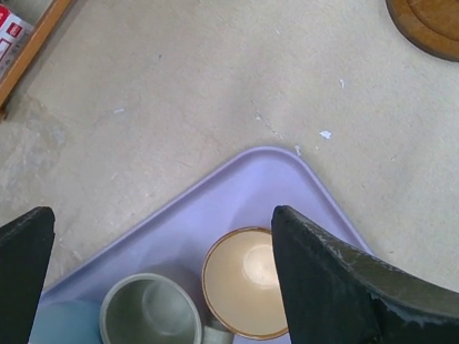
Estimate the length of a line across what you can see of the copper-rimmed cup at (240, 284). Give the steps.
Real size: about 6.2 cm
Opposite edges: (231, 232), (250, 337)
Size in pixels = sqrt((250 - 231)^2 + (337 - 232)^2) = 107 px
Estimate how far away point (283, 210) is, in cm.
14.1
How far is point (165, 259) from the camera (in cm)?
32.2
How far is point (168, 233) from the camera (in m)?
0.322
